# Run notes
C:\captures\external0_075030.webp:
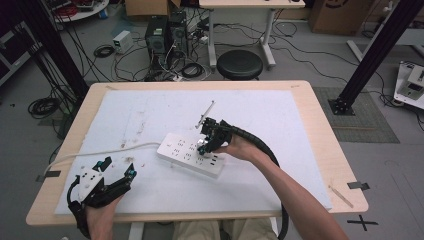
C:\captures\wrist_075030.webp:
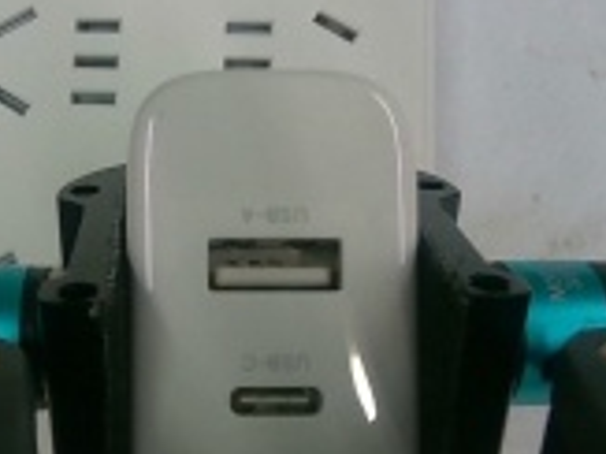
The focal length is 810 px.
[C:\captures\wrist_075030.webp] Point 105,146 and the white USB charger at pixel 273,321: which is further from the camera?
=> Point 105,146 is further.
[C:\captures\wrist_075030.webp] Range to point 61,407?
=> I'd estimate 8.1cm.
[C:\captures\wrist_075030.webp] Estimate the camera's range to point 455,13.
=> 17.1cm from the camera.
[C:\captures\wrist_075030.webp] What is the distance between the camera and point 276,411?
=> About 8.8cm from the camera.
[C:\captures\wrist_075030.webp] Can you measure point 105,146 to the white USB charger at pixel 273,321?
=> That's roughly 5.6cm.
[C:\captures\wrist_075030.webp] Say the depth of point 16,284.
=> About 8.6cm.
